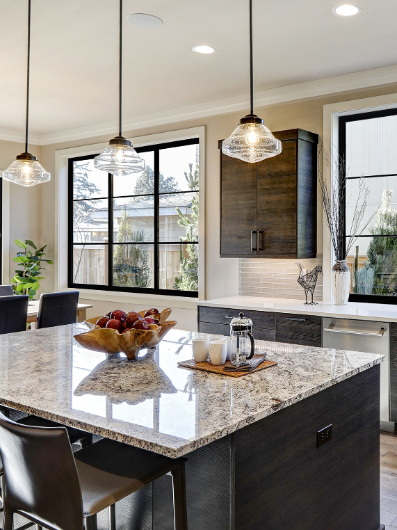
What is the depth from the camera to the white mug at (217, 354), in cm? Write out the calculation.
Edges: (218, 340), (218, 365)
Physical size across the line of sight ≈ 10.0 cm
Size in pixels = 365 - 340 = 25 px
Focal length ≈ 530 px
Distance from the camera = focal length · physical size / size in pixels = 530 · 10.0 / 25 = 212.0 cm
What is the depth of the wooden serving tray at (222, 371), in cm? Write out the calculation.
Edges: (177, 365), (276, 364)
Physical size across the line of sight ≈ 38.6 cm
Size in pixels = √((276 - 177)² + (365 - 364)²) = 99 px
Distance from the camera = focal length · physical size / size in pixels = 530 · 38.6 / 99 = 206.6 cm
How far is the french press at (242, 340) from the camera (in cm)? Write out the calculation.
Edges: (241, 312), (242, 367)
Physical size across the line of sight ≈ 21.5 cm
Size in pixels = √((242 - 241)² + (367 - 312)²) = 55 px
Distance from the camera = focal length · physical size / size in pixels = 530 · 21.5 / 55 = 207.2 cm
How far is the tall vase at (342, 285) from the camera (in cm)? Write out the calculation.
Edges: (341, 259), (341, 305)
Physical size across the line of sight ≈ 36.9 cm
Size in pixels = 305 - 259 = 46 px
Distance from the camera = focal length · physical size / size in pixels = 530 · 36.9 / 46 = 425.2 cm
